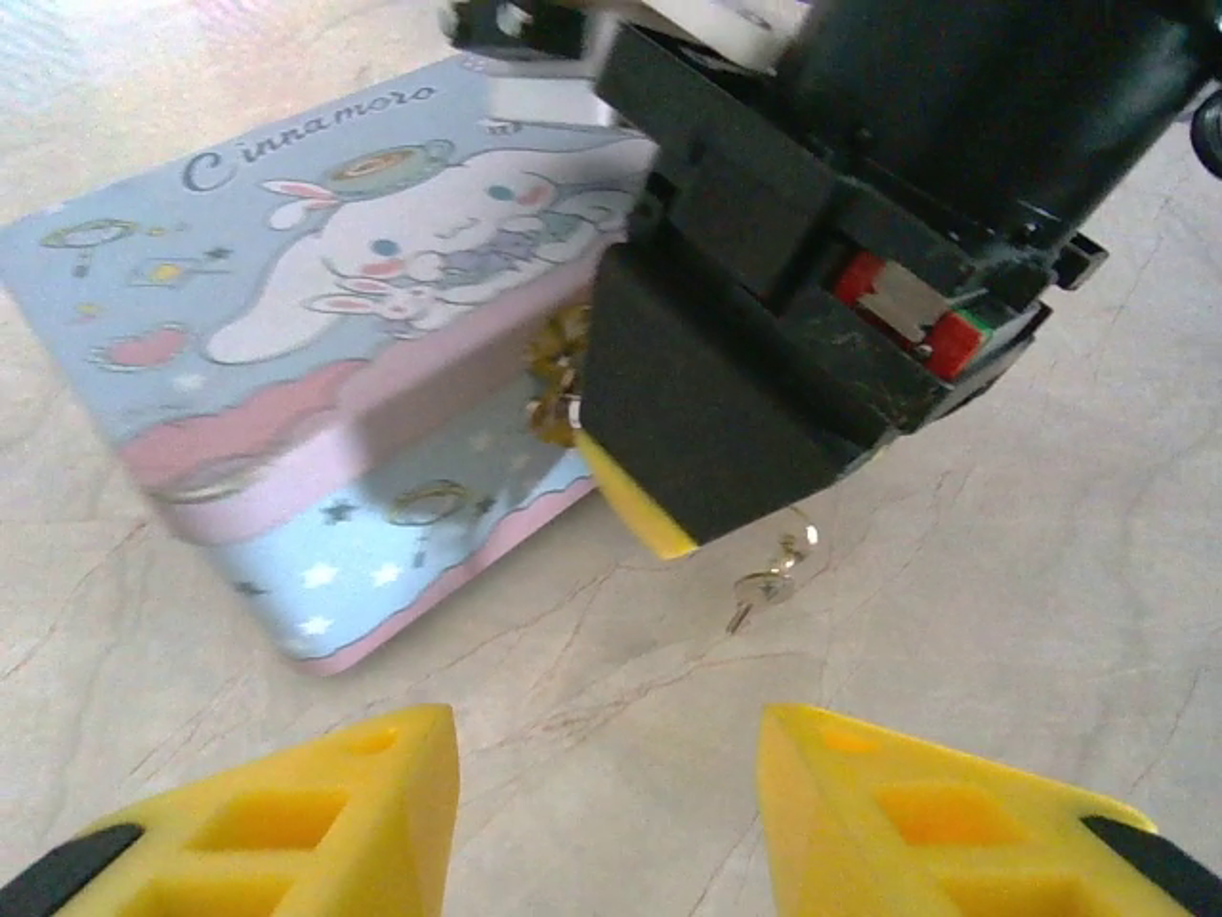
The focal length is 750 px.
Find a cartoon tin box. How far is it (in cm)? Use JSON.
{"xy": [327, 365], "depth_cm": 15.0}
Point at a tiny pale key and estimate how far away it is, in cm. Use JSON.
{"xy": [774, 574], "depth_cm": 21.8}
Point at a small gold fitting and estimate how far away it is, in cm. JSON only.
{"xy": [556, 369], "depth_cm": 17.8}
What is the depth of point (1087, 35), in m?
0.09
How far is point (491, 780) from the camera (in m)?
0.18
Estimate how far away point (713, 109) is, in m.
0.10
